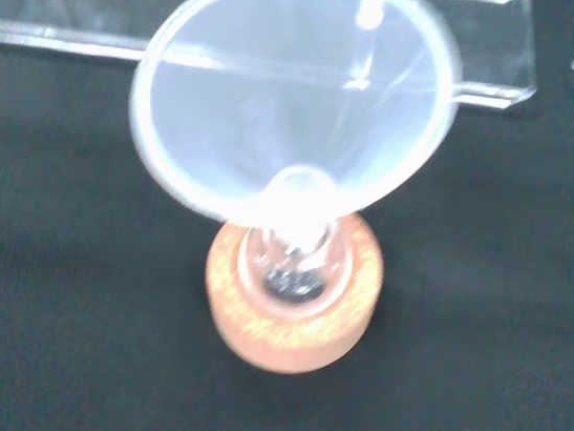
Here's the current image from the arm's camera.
Query: Guess how far pixel x=500, y=412 is from the lens.
Result: Pixel x=500, y=412 has a depth from the camera of 28.8 cm.
Query: how far behind pixel x=332, y=276, depth-wise, is pixel x=418, y=238?
Result: The additional distance from the camera to pixel x=418, y=238, beyond pixel x=332, y=276, is 5.1 cm.
Query: Which of pixel x=100, y=72 and pixel x=411, y=412 is at the front, depth-wise?
Result: From the camera's viewpoint, the closer of pixel x=100, y=72 and pixel x=411, y=412 is pixel x=411, y=412.
Query: Compute the norm of the vector from pixel x=332, y=276 to pixel x=38, y=207.
Result: From pixel x=332, y=276 to pixel x=38, y=207 it is 16.1 cm.
Query: i need the depth for pixel x=38, y=207
Result: Relative to the camera, pixel x=38, y=207 sits at a depth of 33.6 cm.
Query: Find the distance between pixel x=108, y=324 and the camera.
Result: By my estimate, pixel x=108, y=324 is 30.4 cm from the camera.
